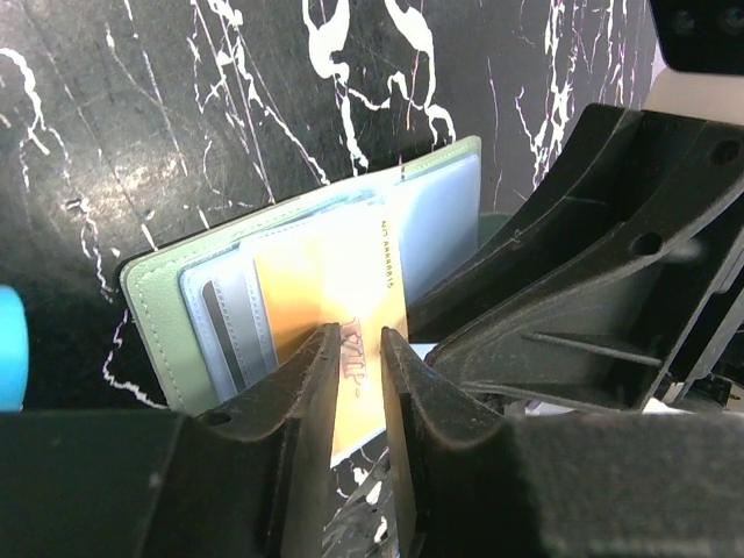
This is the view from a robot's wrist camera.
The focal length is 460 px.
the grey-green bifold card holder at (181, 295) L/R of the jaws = Left.
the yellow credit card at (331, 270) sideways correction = Left by 9 mm.
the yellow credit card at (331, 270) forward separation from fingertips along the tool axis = 18 mm.
